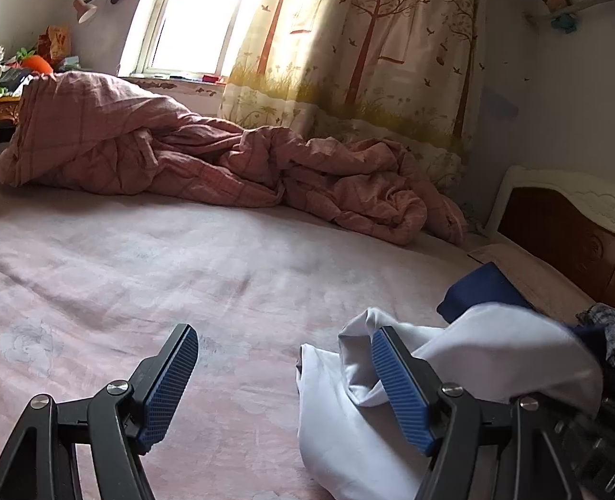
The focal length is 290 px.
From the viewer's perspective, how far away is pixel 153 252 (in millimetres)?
387

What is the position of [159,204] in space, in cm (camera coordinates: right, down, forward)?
(-31.1, -9.7, 55.9)

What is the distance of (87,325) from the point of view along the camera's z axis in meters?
0.221

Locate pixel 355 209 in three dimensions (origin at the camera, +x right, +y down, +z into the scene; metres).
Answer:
(0.129, -0.109, 0.778)

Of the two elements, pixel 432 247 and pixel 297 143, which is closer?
pixel 297 143

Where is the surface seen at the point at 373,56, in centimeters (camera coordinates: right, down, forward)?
(32.5, -88.8, 111.7)

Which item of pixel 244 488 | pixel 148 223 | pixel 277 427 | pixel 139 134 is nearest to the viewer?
pixel 244 488

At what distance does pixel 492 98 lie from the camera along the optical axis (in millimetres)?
1186

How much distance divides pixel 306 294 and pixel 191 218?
288mm

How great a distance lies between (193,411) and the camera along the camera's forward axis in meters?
0.189

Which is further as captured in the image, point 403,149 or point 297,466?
point 403,149

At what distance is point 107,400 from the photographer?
0.195 feet

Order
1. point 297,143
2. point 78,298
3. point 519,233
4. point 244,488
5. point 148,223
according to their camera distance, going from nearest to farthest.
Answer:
point 244,488, point 78,298, point 148,223, point 297,143, point 519,233

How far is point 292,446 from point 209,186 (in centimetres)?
59.6

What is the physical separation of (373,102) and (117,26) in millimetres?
1386

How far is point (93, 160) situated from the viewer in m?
0.480

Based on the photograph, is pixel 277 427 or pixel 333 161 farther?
pixel 333 161

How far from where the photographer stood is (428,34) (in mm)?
954

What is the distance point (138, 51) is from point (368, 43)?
123.1cm

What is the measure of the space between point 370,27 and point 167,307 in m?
1.457

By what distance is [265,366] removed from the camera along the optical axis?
264 millimetres

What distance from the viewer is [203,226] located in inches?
20.70

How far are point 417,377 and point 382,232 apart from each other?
704 millimetres
